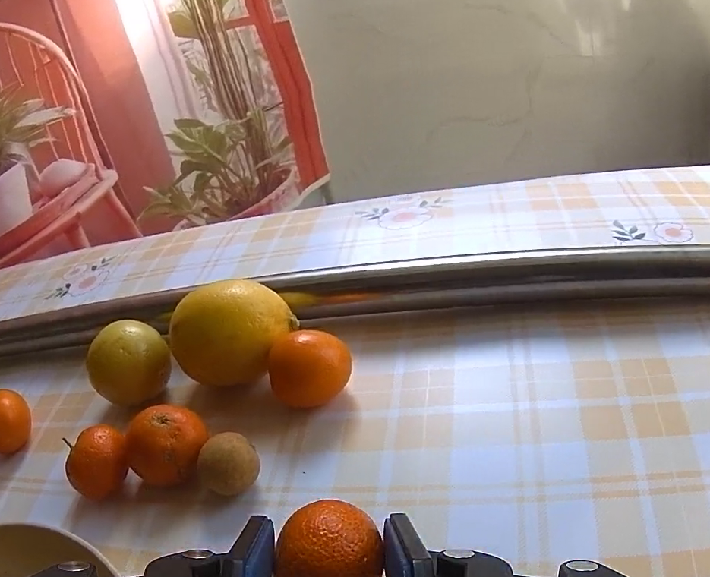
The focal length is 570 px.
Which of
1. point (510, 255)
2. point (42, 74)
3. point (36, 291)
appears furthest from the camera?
point (42, 74)

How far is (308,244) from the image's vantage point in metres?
0.402

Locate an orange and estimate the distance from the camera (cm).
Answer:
[309, 368], 25.0 cm

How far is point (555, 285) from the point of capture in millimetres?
277

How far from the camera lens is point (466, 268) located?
28.6cm

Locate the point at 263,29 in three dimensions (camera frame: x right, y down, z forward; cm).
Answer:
(-17.4, -52.7, 104.6)

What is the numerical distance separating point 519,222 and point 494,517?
225 mm

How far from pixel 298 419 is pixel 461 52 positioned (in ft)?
3.859

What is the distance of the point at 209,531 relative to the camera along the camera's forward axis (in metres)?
0.213

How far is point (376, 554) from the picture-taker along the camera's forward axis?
4.63 inches

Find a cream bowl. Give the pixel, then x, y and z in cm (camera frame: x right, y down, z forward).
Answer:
(28, 537), at (-14.0, 10.0, 19.5)

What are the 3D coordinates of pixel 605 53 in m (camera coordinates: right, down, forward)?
(0.581, -0.577, 1.168)

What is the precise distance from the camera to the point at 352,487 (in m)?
0.219

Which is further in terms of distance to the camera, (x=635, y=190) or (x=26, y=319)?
(x=635, y=190)

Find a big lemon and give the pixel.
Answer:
(231,332)

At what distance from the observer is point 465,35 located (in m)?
1.199

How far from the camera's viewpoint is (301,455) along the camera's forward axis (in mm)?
240

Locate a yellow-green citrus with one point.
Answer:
[127, 363]

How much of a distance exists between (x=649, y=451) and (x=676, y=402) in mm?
32

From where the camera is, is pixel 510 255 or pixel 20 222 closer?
pixel 510 255

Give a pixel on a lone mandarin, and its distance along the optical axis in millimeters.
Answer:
(5, 423), 271 millimeters

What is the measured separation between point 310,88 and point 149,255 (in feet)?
2.736
